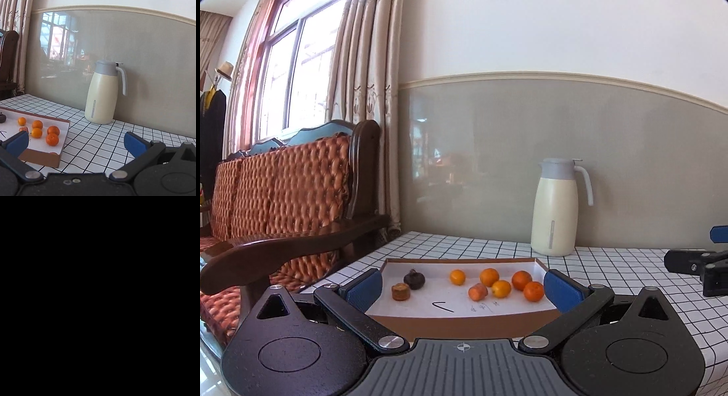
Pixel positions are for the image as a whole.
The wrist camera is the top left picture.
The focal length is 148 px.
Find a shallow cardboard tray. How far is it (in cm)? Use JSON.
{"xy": [40, 160], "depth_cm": 34.4}
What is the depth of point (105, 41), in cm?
70.6
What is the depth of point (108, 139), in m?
0.53
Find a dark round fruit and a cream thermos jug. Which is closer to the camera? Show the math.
Dark round fruit: at (0, 117), depth: about 50.9 cm
Cream thermos jug: at (103, 92), depth: about 61.1 cm
Compare the depths: 50.9 < 61.1
Closer: dark round fruit
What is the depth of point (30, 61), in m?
0.93
